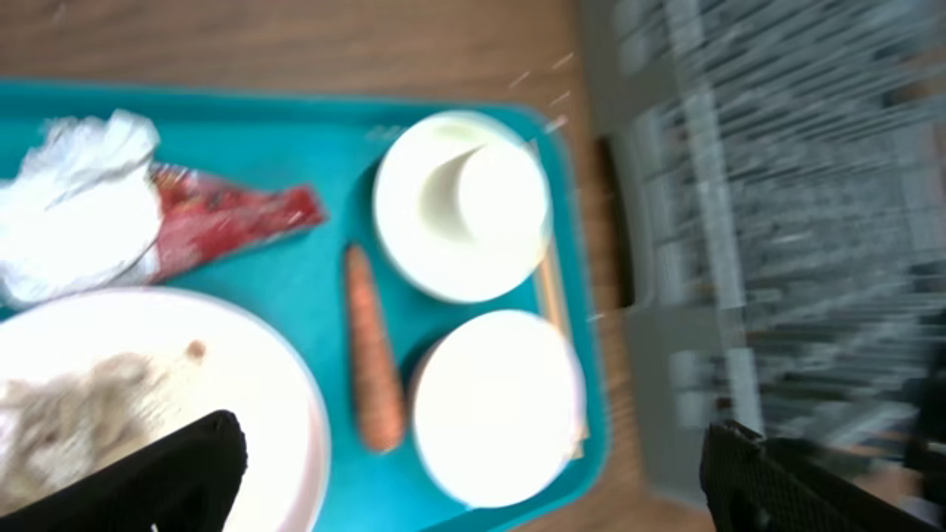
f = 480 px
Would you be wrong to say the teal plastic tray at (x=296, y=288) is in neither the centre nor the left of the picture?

yes

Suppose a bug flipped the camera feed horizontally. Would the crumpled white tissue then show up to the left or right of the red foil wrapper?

right

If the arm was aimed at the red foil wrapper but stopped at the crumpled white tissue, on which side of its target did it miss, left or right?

left

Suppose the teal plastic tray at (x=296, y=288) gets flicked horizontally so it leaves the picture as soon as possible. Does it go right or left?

left

